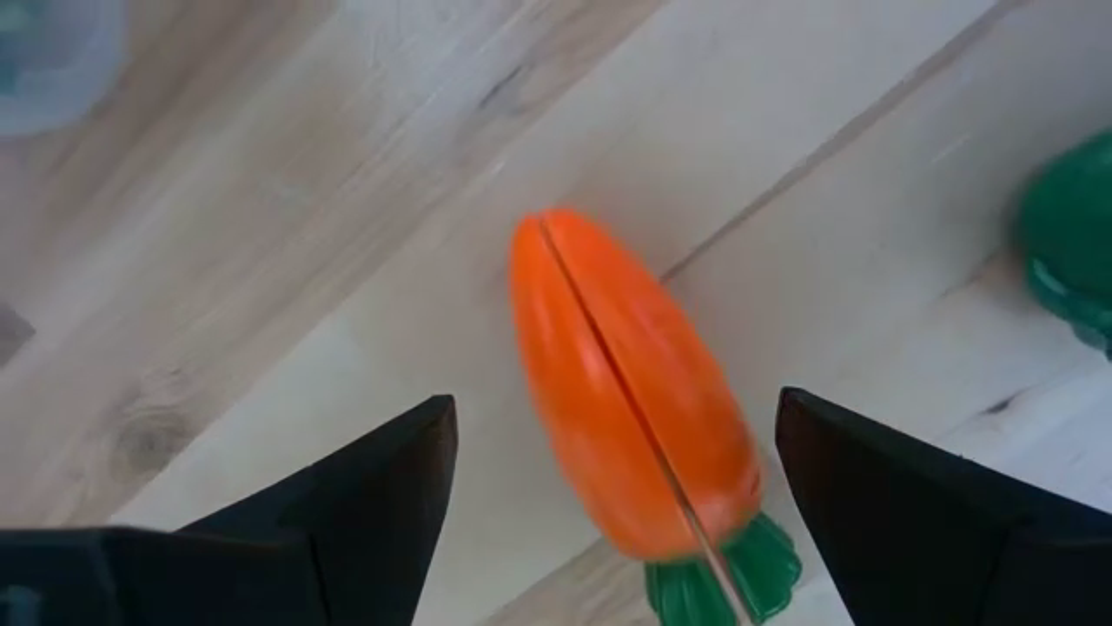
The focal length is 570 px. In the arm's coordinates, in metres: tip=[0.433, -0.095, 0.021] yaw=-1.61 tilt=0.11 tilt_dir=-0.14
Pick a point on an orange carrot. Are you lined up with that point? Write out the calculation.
Orange carrot: at (626, 400)
Where the gripper would land: (614, 417)
Offset right in the image ≈ 0.001 m
Offset up in the image ≈ 0.007 m
Image right, in the arm's axes = (cos(yaw), sin(yaw)) = (cos(-1.61), sin(-1.61)) = (-0.039, -0.999)
Image up, in the arm's axes = (-sin(yaw), cos(yaw)) = (0.999, -0.039)
Move = offset right × image right + offset up × image up = 0.001 × (-0.039, -0.999) + 0.007 × (0.999, -0.039) = (0.007, -0.001) m
Target = tip + move = (0.433, -0.095) + (0.007, -0.001) = (0.440, -0.096) m
Length of the move = √(0.007² + (-0.001)²) = 0.007 m
Lined up (within 0.02 m)? 0.007 < 0.02, so yes
